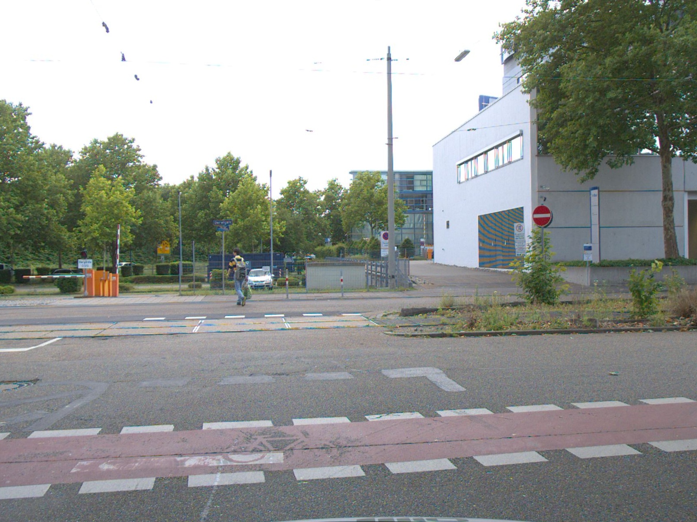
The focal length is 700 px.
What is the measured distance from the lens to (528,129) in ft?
122

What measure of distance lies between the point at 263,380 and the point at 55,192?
68224mm

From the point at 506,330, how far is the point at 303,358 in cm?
451

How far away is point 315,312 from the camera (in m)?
19.4

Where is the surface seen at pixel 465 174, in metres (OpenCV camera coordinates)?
(8.32, -5.89, 49.67)

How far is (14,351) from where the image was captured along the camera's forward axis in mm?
12311

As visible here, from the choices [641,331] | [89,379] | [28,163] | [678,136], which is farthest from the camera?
[28,163]

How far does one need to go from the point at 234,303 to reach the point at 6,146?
52.8 metres

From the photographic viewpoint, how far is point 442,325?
15490 mm

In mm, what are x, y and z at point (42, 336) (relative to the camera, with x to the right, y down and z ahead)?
(-6419, 1508, 15059)

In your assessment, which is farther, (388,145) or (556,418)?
(388,145)

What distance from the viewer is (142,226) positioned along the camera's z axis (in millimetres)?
79387

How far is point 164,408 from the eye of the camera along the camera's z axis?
715cm

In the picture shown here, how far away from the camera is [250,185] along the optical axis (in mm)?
68161

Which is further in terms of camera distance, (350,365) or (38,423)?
(350,365)

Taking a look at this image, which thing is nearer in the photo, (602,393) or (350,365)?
(602,393)

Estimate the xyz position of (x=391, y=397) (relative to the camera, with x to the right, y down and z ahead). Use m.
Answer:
(0.46, 1.39, 7.50)

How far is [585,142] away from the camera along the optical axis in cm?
2879

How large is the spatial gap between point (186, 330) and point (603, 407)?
10587 millimetres

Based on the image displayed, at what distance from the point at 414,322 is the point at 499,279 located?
18.7m

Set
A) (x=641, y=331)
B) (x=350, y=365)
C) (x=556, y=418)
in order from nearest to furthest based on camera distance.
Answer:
1. (x=556, y=418)
2. (x=350, y=365)
3. (x=641, y=331)

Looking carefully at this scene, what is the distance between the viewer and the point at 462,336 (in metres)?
12.8

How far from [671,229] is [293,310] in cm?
2014
